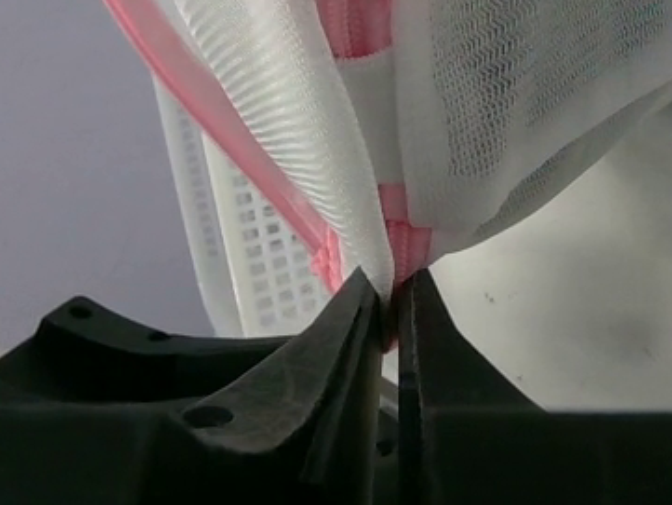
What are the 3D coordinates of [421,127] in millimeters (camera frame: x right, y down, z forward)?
(14, -21, 120)

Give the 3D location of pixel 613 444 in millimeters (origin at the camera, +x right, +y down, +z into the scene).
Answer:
(12, 9, 32)

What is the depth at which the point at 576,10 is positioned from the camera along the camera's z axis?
0.400 feet

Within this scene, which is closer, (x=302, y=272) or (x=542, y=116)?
(x=542, y=116)

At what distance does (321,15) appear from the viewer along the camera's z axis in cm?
11.2

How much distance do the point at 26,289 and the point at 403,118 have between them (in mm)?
666

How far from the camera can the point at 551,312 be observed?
0.30 m

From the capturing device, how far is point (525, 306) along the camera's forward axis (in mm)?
322

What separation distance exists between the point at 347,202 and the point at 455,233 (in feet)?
0.07

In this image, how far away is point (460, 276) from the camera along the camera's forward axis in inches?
15.14

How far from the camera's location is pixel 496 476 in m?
0.03

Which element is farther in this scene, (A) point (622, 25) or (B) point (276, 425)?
(A) point (622, 25)

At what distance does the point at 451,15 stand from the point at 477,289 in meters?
0.26

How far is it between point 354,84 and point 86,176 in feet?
2.15

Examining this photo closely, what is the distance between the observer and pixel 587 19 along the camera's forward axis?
0.406 feet

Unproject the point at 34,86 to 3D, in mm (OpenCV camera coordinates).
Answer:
(-281, -156, 706)

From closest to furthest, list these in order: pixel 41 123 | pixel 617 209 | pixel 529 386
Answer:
1. pixel 617 209
2. pixel 529 386
3. pixel 41 123

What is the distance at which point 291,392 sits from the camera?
0.09 metres

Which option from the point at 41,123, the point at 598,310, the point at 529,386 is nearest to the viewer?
the point at 598,310

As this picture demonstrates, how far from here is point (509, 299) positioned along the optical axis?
0.34m

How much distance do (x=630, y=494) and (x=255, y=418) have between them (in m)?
0.05

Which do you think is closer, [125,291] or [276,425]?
[276,425]
